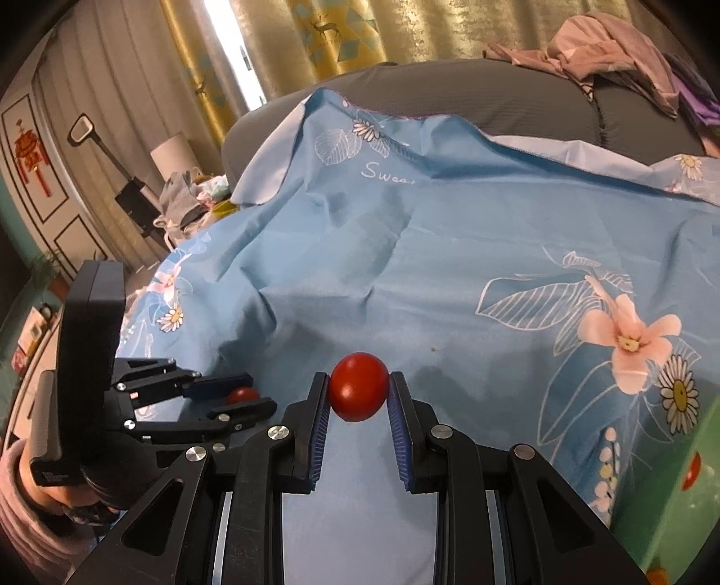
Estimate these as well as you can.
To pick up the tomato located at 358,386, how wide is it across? The width across the tomato located at 358,386 works out to 2.5 cm.
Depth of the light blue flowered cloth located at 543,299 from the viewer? Seen from the camera, the light blue flowered cloth located at 543,299 lies at a depth of 16.3 cm.
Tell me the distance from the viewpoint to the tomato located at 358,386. As far as I can tell, the tomato located at 358,386 is 10.9 cm from the camera.
